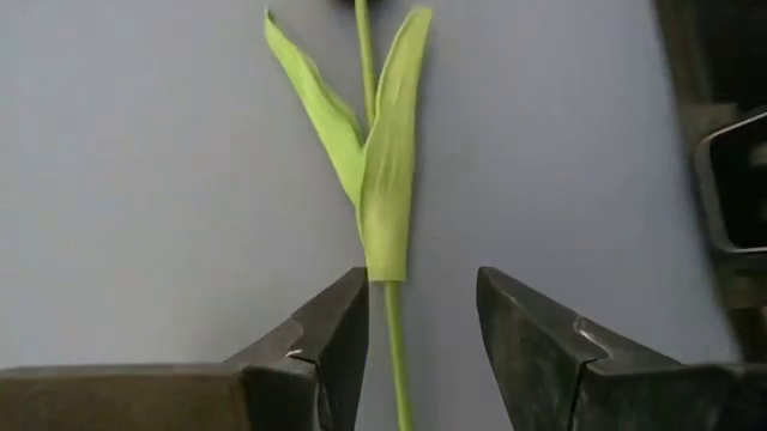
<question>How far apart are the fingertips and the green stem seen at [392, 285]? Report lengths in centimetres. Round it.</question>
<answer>2</answer>
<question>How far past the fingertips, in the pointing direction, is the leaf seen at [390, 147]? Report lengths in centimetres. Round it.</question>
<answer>4</answer>
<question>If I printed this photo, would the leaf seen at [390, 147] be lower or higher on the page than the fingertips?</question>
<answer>Higher</answer>
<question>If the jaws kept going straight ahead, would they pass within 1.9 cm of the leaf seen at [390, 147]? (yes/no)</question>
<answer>No</answer>
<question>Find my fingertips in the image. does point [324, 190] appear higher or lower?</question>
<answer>Higher</answer>
